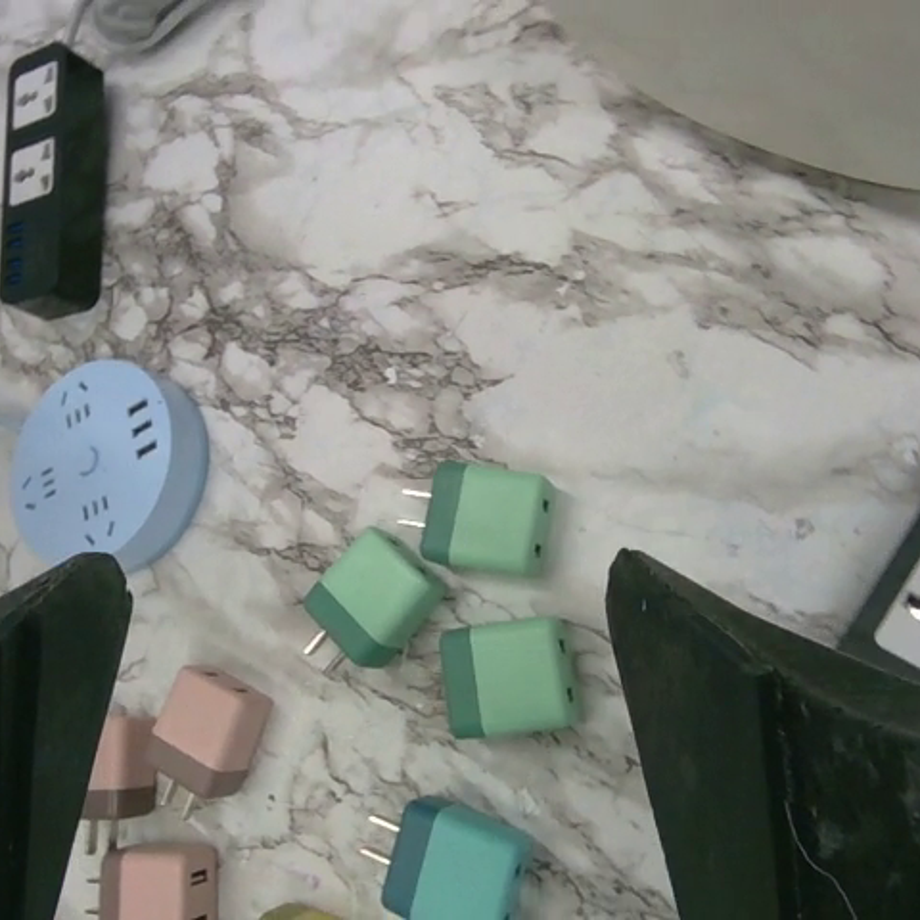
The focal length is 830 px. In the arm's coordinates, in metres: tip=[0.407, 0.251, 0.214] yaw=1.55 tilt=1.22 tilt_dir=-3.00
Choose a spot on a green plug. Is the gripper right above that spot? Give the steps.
Green plug: pixel (508, 660)
Where the gripper would land: (582, 654)
Gap right in the picture ≈ -0.025 m
Gap up in the picture ≈ -0.003 m
Picture right, in the arm's axes = (cos(yaw), sin(yaw)) = (cos(1.55), sin(1.55)) = (0.021, 1.000)
Picture up, in the arm's axes = (-sin(yaw), cos(yaw)) = (-1.000, 0.021)
Move = gap right * picture right + gap up * picture up = -0.025 * (0.021, 1.000) + (-0.003) * (-1.000, 0.021) = (0.002, -0.025) m
Goal = tip + move = (0.407, 0.251) + (0.002, -0.025) = (0.409, 0.226) m
Length of the move = sqrt(0.002^2 + (-0.025)^2) = 0.025 m
Lined up (within 0.02 m)? 0.025 >= 0.02, so no
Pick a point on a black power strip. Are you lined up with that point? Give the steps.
Black power strip: pixel (56, 148)
Where the gripper would land: (582, 654)
Gap right in the picture ≈ -0.271 m
Gap up in the picture ≈ 0.290 m
Picture right, in the arm's axes = (cos(yaw), sin(yaw)) = (cos(1.55), sin(1.55)) = (0.021, 1.000)
Picture up, in the arm's axes = (-sin(yaw), cos(yaw)) = (-1.000, 0.021)
Move = gap right * picture right + gap up * picture up = -0.271 * (0.021, 1.000) + 0.290 * (-1.000, 0.021) = (-0.296, -0.265) m
Goal = tip + move = (0.407, 0.251) + (-0.296, -0.265) = (0.111, -0.014) m
Length of the move = sqrt((-0.296)^2 + (-0.265)^2) = 0.397 m
Lined up (within 0.02 m)? 0.397 >= 0.02, so no
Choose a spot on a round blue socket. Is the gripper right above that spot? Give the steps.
Round blue socket: pixel (108, 478)
Where the gripper would land: (582, 654)
Gap right in the picture ≈ -0.223 m
Gap up in the picture ≈ 0.092 m
Picture right, in the arm's axes = (cos(yaw), sin(yaw)) = (cos(1.55), sin(1.55)) = (0.021, 1.000)
Picture up, in the arm's axes = (-sin(yaw), cos(yaw)) = (-1.000, 0.021)
Move = gap right * picture right + gap up * picture up = -0.223 * (0.021, 1.000) + 0.092 * (-1.000, 0.021) = (-0.097, -0.221) m
Goal = tip + move = (0.407, 0.251) + (-0.097, -0.221) = (0.310, 0.030) m
Length of the move = sqrt((-0.097)^2 + (-0.221)^2) = 0.241 m
Lined up (within 0.02 m)? 0.241 >= 0.02, so no
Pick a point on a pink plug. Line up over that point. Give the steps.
Pink plug: pixel (215, 710)
Where the gripper would land: (582, 654)
Gap right in the picture ≈ -0.157 m
Gap up in the picture ≈ -0.018 m
Picture right, in the arm's axes = (cos(yaw), sin(yaw)) = (cos(1.55), sin(1.55)) = (0.021, 1.000)
Picture up, in the arm's axes = (-sin(yaw), cos(yaw)) = (-1.000, 0.021)
Move = gap right * picture right + gap up * picture up = -0.157 * (0.021, 1.000) + (-0.018) * (-1.000, 0.021) = (0.015, -0.157) m
Goal = tip + move = (0.407, 0.251) + (0.015, -0.157) = (0.422, 0.094) m
Length of the move = sqrt(0.015^2 + (-0.157)^2) = 0.158 m
Lined up before moving (within 0.02 m)? 0.158 >= 0.02, so no
